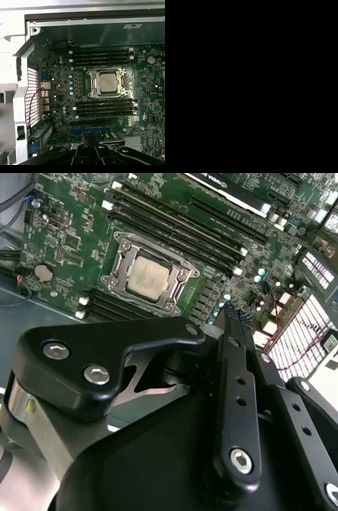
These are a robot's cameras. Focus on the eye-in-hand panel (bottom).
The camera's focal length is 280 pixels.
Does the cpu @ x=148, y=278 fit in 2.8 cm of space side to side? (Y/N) N
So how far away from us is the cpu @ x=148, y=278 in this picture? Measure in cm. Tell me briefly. Along the camera's viewing axis, the cpu @ x=148, y=278 is 32.3 cm out.
